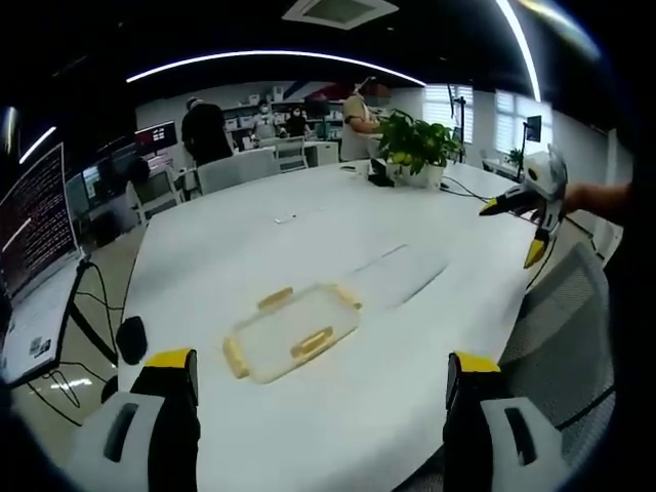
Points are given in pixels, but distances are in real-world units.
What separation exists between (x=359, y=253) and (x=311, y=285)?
13.0 centimetres

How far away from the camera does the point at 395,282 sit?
0.36 meters

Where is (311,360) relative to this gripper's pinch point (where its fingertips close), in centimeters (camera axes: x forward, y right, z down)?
(12.5, -1.4, 8.3)

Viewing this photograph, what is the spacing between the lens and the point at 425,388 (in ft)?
0.65

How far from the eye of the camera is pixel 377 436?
0.16 metres

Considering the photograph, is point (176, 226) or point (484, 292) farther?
point (176, 226)

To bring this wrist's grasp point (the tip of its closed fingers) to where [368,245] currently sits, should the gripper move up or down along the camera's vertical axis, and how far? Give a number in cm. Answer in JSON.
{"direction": "up", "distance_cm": 6.8}

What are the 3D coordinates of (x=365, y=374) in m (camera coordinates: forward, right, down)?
(0.227, 0.049, 0.144)

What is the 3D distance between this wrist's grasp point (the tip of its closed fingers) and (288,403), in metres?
0.14

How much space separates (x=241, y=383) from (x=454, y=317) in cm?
31.6

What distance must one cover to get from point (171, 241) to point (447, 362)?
0.73m

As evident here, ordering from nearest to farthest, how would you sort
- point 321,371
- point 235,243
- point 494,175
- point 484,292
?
point 321,371
point 484,292
point 235,243
point 494,175

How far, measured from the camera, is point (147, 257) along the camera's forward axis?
1.578ft

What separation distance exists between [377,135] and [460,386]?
1733 mm

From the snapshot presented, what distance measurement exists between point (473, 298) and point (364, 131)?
1.57m

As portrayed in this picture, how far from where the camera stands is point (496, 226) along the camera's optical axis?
0.53 m

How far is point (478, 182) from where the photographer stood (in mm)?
986

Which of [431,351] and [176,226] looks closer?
[431,351]

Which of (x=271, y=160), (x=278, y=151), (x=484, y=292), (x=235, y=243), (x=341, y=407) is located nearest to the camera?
(x=341, y=407)

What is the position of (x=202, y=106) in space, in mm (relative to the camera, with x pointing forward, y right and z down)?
(1741, -1380, -1668)

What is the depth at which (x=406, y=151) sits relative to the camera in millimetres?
738

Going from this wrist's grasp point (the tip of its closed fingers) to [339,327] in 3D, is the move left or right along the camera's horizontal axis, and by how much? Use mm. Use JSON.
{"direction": "right", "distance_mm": 24}

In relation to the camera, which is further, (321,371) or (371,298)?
(371,298)

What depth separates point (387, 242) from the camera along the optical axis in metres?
0.47

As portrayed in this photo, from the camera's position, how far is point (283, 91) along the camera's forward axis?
461.4cm

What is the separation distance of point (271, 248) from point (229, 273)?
0.367 feet

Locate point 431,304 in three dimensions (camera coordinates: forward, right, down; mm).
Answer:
(310, 170, 82)
